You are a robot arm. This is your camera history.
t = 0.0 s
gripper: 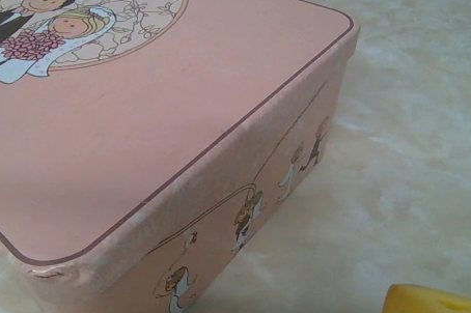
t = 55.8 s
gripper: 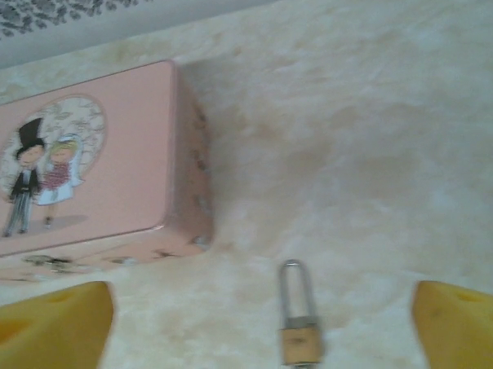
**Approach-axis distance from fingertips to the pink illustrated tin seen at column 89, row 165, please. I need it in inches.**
7.2

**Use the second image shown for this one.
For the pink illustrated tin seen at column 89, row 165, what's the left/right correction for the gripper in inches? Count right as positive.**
-5.8

